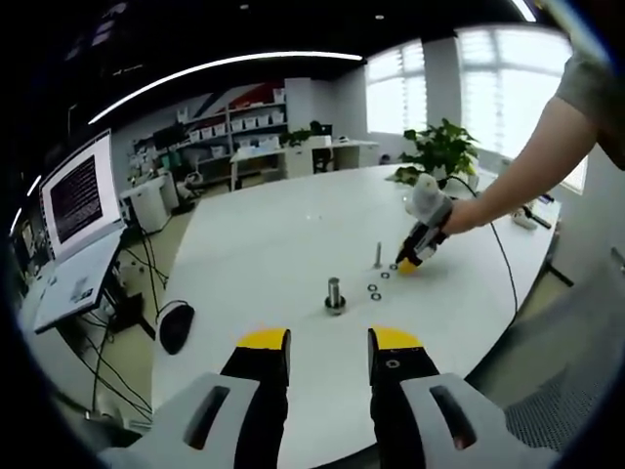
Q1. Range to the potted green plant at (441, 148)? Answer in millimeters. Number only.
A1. 814

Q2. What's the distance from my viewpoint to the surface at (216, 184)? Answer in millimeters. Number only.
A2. 4368

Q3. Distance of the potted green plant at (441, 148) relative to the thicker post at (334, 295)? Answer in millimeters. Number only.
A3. 899

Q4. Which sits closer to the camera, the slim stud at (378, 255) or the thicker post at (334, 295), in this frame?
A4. thicker post

